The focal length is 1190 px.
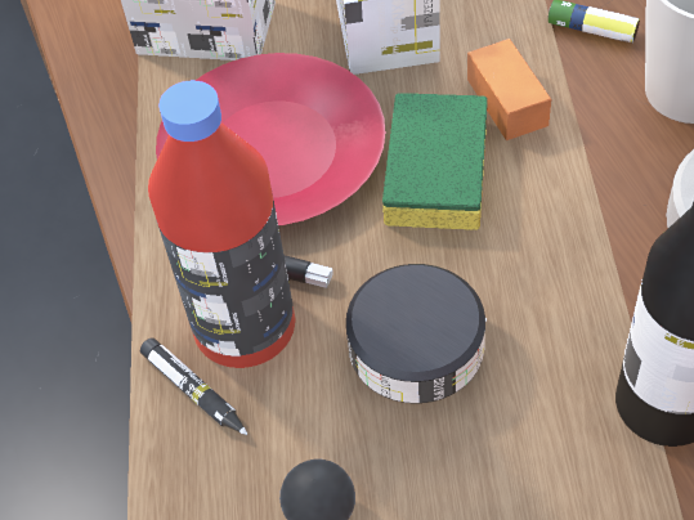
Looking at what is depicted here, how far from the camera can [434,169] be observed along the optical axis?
79.9 cm

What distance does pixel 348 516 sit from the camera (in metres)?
0.664

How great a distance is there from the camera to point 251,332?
2.363ft

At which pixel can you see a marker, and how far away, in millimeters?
(191,385), 730 millimeters

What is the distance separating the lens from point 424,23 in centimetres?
86.1

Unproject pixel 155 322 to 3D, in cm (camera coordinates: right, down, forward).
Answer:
(-12.5, 4.1, 77.5)

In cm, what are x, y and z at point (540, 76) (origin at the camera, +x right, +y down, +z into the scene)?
(14.2, -13.5, 88.0)

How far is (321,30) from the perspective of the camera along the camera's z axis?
92.4 centimetres

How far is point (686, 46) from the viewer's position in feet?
2.553

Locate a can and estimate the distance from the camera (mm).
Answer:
[416, 332], 716 mm

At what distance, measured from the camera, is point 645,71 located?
2.782 feet

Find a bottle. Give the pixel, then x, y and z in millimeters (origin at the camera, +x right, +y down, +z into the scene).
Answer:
(220, 232), at (-68, -15, 637)

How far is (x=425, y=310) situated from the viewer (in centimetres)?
72.5
